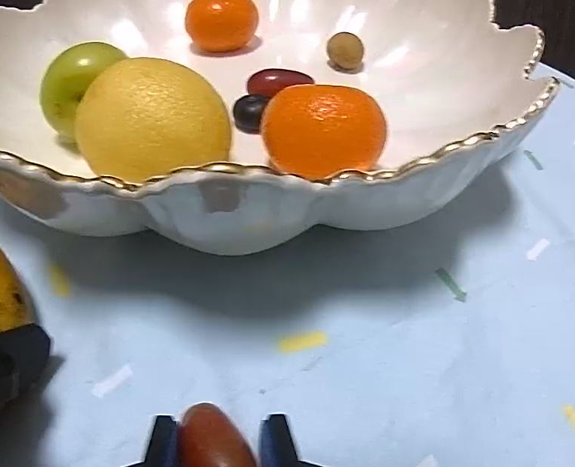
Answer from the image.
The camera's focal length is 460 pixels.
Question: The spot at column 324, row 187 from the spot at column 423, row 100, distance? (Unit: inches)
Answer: Around 5.8 inches.

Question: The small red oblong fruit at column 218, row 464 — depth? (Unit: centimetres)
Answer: Around 10.3 centimetres.

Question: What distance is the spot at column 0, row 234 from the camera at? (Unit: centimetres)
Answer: Around 17.0 centimetres.

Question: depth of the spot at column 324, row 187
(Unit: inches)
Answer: Around 4.2 inches.

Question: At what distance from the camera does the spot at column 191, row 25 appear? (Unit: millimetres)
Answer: Around 258 millimetres.

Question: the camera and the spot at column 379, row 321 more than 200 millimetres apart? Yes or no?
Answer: No.

